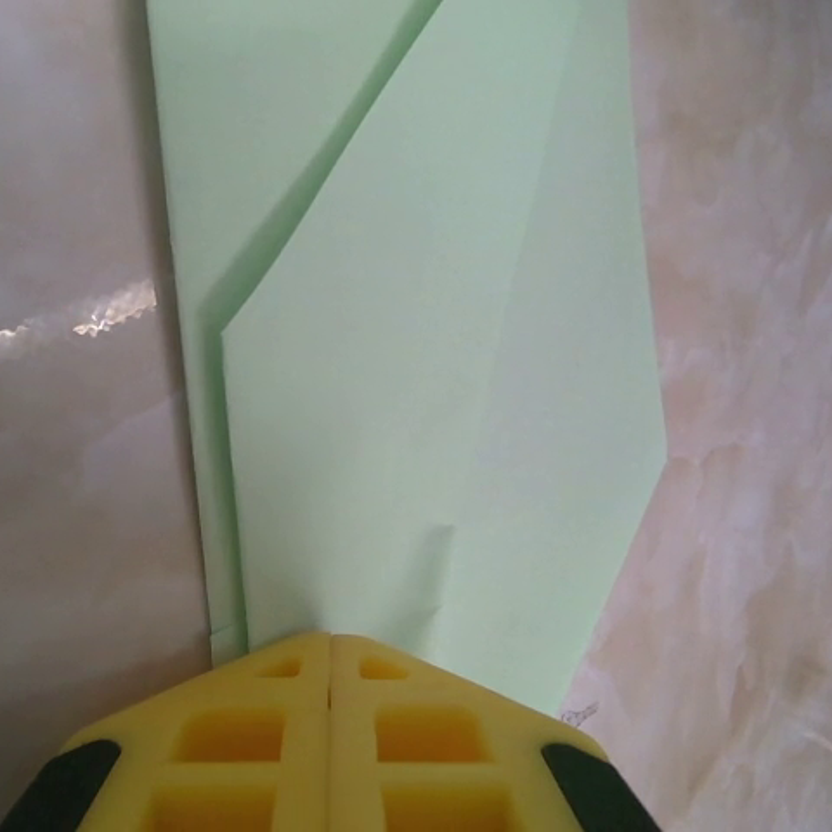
Gripper-frame vertical error to the paper near x=403, y=177?
Answer: up: 6.1 cm
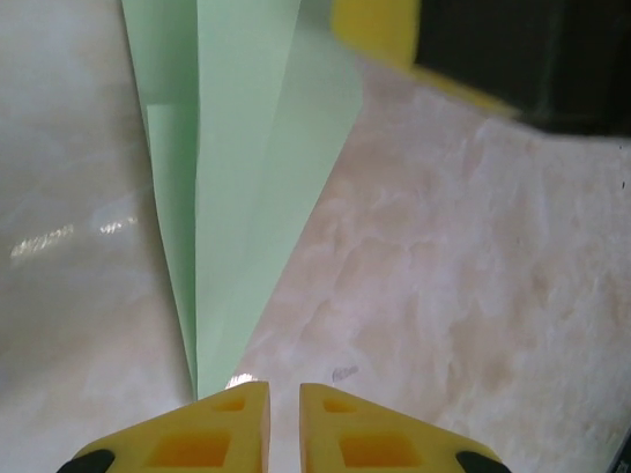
Gripper-frame vertical error to the thin pale mint-green paper sheet near x=273, y=116?
Answer: up: 4.1 cm
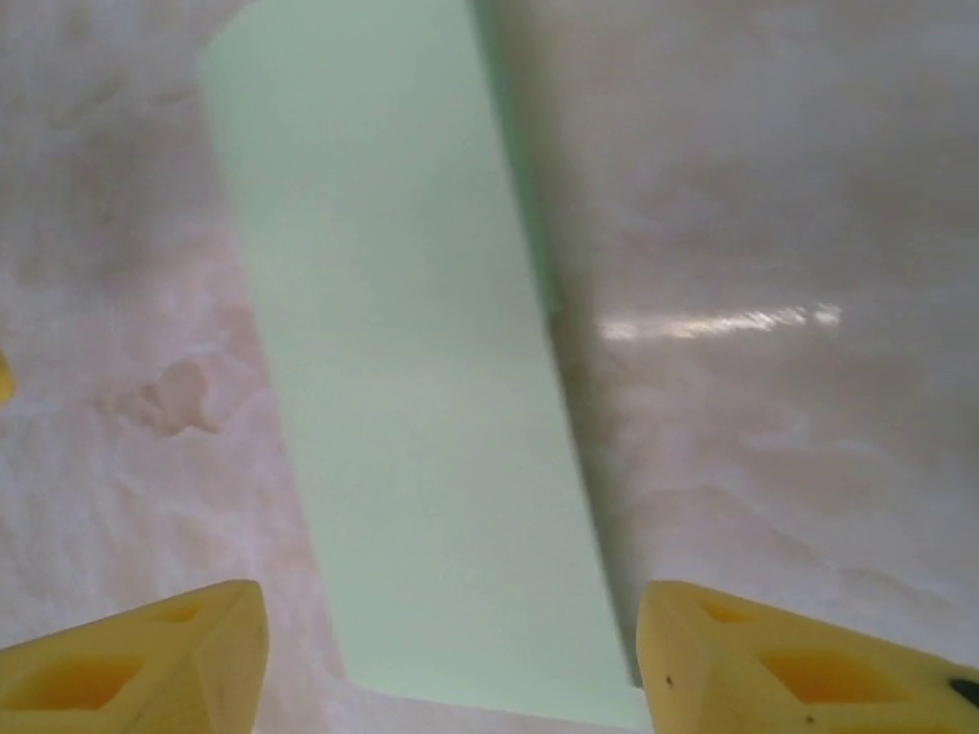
Gripper-frame vertical error to the pale mint-green square paper sheet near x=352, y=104?
Answer: up: 5.9 cm
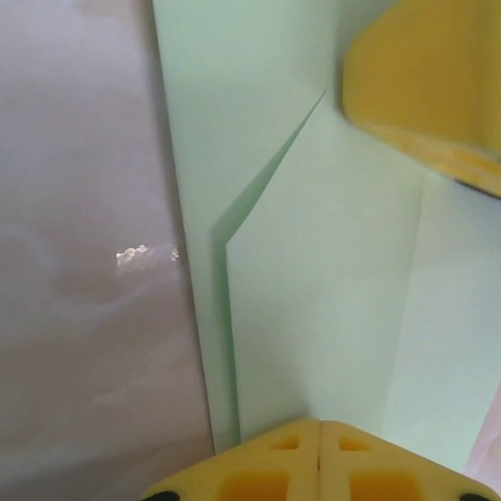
Gripper-frame vertical error to the thin pale mint-green paper sheet near x=327, y=273?
Answer: up: 3.2 cm
